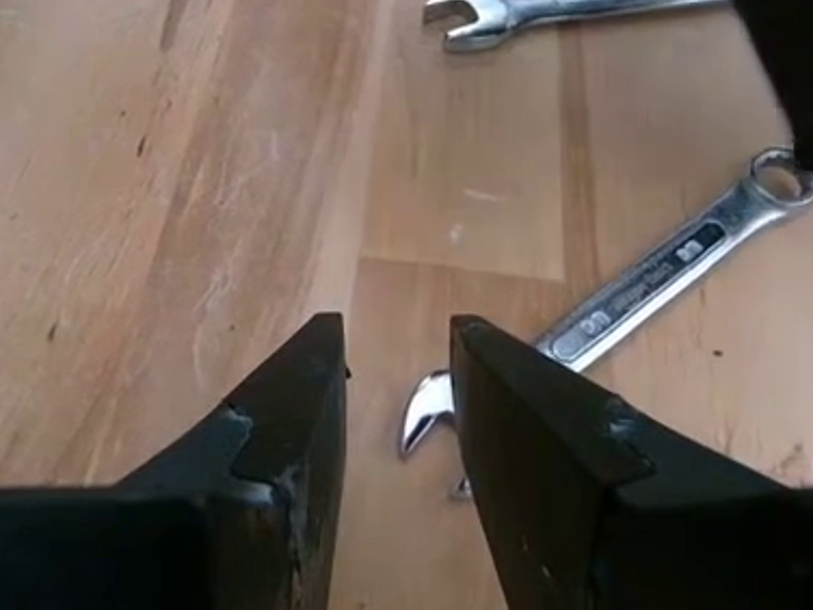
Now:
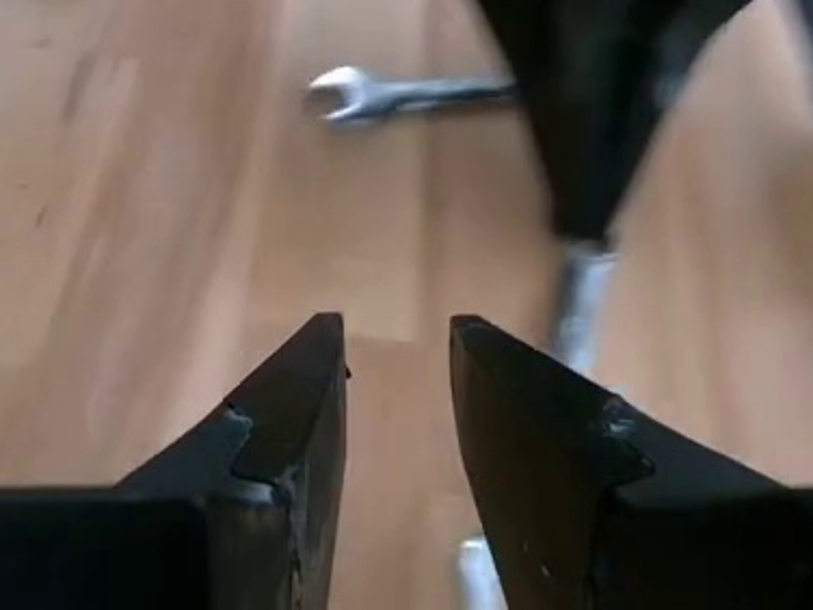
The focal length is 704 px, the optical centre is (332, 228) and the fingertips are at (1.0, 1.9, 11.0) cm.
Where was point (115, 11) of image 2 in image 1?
out of view
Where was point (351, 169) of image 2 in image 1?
[477, 92]
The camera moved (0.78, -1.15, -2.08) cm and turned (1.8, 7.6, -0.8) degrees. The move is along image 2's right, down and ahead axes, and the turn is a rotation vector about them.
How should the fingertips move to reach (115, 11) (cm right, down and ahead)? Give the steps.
Match in image 1: out of view, so can't triangulate
Estimated depth ~ 22.8 cm
Right of the camera = (x - centre x) * depth / focal length = (115 - 332) * 22.8 / 704 = -7.0 cm
Down from the camera = (y - centre y) * depth / focal length = (11 - 228) * 22.8 / 704 = -7.0 cm
From the fingertips = (right, down, depth) - fingertips = (-7.0, -7.0, 22.8) - (1.0, 1.9, 11.0) = (-8.0, -8.9, 11.8) cm
Between the fingers? no
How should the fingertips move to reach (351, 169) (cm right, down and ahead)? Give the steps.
Match in image 1: (477, 92)
Lens distortion: small
Without the rotation = (477, 92) rotated by (-1.8, -7.6, 0.8) degrees = (383, 118)
Parallax in y = 118 - 169 = -51 px
Pixels from centre = 118 - 228 = -110 px
Depth = (focal length * move down - pixels from centre * move ahead) / parallax = (704 * (-1.15) - (-110) * (-2.08)) / (-51) = (-809.6 - 228.8) / (-51) = -1038.4 / (-51) = 20.4 cm
Right of the camera = (x - centre x) * depth / focal length = (351 - 332) * 20.4 / 704 = 0.6 cm
Down from the camera = (y - centre y) * depth / focal length = (169 - 228) * 20.4 / 704 = -1.7 cm
From the fingertips = (right, down, depth) - fingertips = (0.6, -1.7, 20.4) - (1.0, 1.9, 11.0) = (-0.4, -3.6, 9.4) cm
Between the fingers? no
